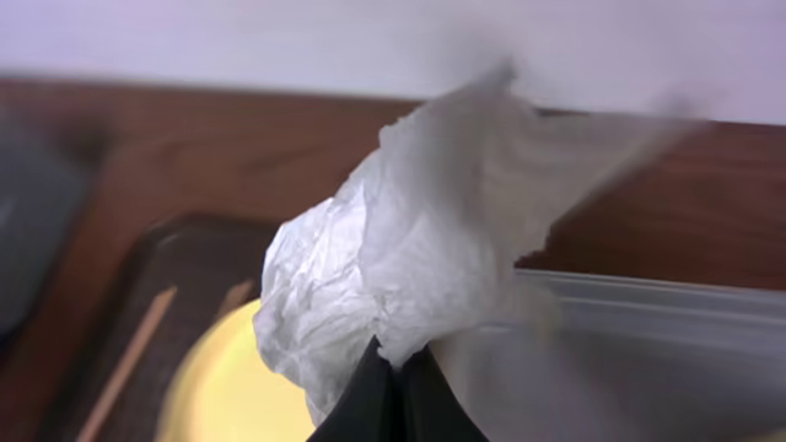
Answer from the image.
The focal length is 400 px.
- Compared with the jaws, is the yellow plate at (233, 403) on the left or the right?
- It's left for the yellow plate at (233, 403).
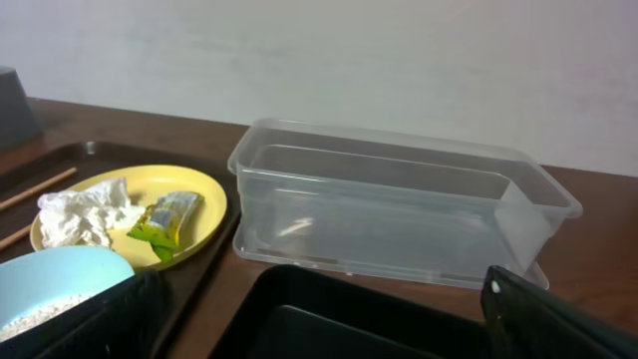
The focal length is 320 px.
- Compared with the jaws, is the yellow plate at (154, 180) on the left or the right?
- It's left for the yellow plate at (154, 180).
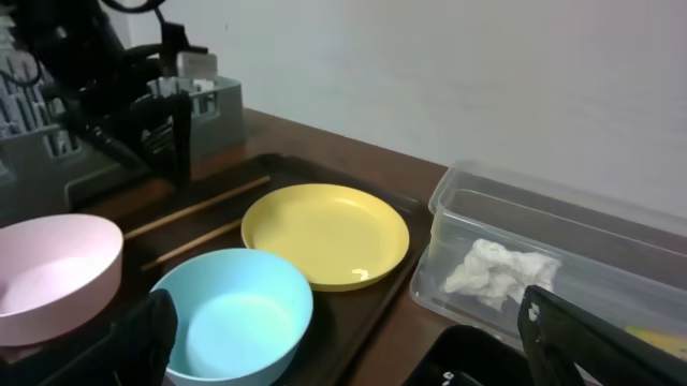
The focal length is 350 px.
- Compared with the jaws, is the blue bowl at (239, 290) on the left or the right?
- It's left for the blue bowl at (239, 290).
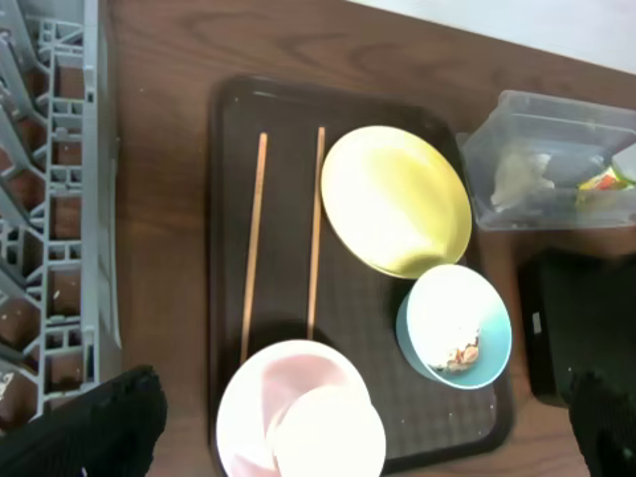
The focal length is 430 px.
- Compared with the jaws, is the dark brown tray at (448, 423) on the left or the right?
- It's right for the dark brown tray at (448, 423).
